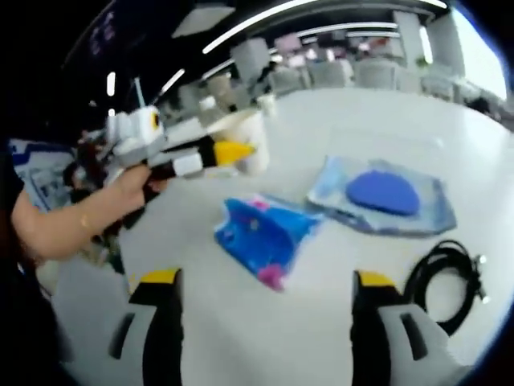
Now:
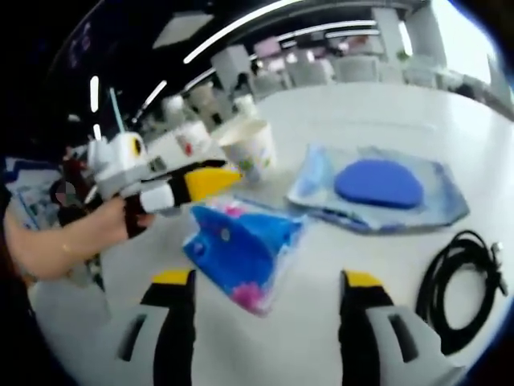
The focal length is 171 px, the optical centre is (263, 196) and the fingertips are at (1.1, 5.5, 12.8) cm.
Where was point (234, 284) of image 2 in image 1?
[260, 266]
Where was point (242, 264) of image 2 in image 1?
[268, 250]
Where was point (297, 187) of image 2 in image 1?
[315, 190]
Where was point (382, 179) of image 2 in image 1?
[386, 190]
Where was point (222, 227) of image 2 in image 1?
[252, 219]
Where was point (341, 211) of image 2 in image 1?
[350, 212]
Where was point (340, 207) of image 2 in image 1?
[350, 210]
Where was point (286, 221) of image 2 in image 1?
[303, 217]
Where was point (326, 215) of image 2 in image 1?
[338, 215]
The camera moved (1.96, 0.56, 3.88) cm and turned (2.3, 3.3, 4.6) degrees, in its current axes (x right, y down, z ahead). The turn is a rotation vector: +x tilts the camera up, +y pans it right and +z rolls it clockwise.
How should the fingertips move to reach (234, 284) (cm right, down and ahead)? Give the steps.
In image 1: (260, 266)
Lens distortion: too large to triangulate
Depth by eye: about 14.5 cm
Right of the camera: about -2.7 cm
Down from the camera: about 8.3 cm
Offset = (right, down, depth) - fingertips = (-2.7, 8.3, 14.5) - (1.1, 5.5, 12.8) = (-3.8, 2.8, 1.7) cm
Between the fingers? no
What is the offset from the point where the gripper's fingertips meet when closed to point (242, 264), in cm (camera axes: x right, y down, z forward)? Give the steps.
In image 1: (268, 250)
Lens distortion: small
With the camera's turn undone = (268, 250) rotated by (-2.3, -3.3, -4.6) degrees = (263, 257)
Disparity in x = 263 - 242 = 21 px
Pixels from centre = 263 - 263 = 0 px
Depth = (focal length * move right - pixels from centre * move ahead) / disparity = (171 * 1.96 - 0 * 3.88) / 21 = (335.16 - 0) / 21 = 335.16 / 21 = 16.0 cm
Right of the camera: about -2.1 cm
Down from the camera: about 6.8 cm
Offset = (right, down, depth) - fingertips = (-2.1, 6.8, 16.0) - (1.1, 5.5, 12.8) = (-3.2, 1.3, 3.2) cm
Between the fingers? no
